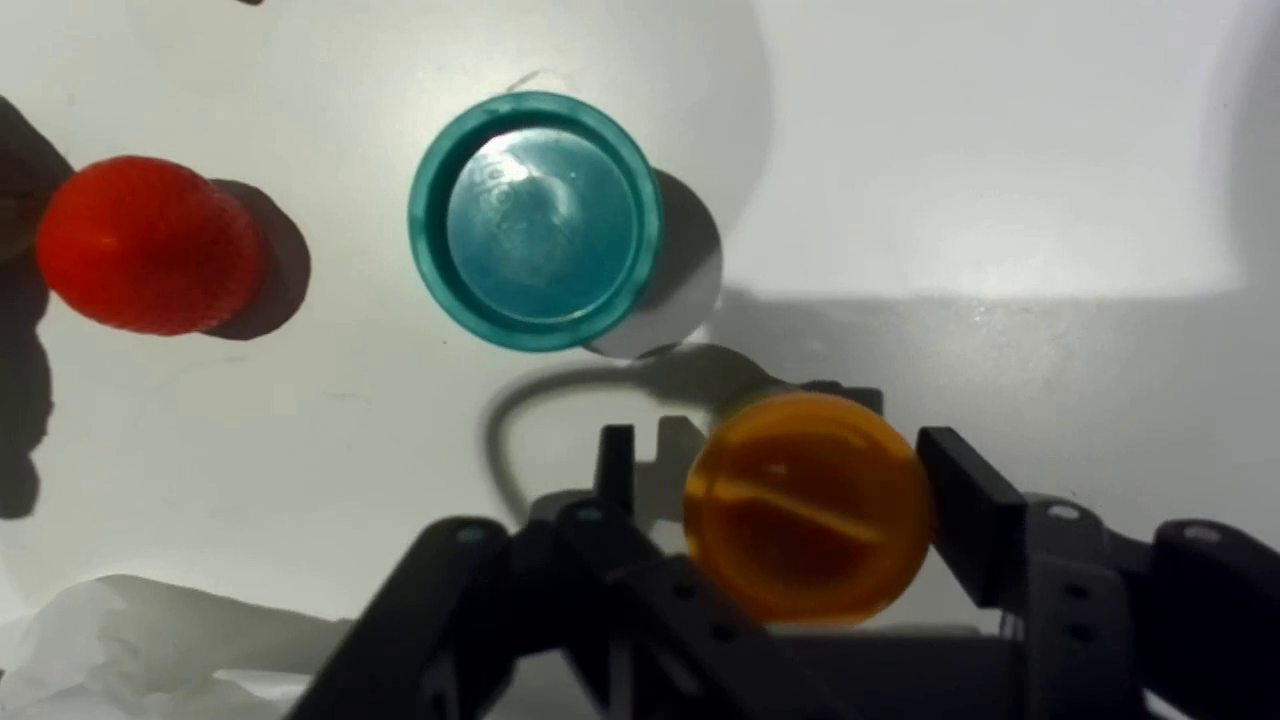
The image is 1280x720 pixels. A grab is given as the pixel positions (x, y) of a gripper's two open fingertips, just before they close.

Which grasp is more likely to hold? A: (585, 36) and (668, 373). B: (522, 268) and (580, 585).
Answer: A

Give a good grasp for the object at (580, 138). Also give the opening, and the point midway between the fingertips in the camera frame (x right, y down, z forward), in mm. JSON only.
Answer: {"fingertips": [[554, 376], [564, 67]], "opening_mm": 72, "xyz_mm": [-20, -32, 174]}

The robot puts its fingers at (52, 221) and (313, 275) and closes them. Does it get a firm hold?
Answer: Yes

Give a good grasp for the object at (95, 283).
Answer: [[114, 108], [196, 392]]

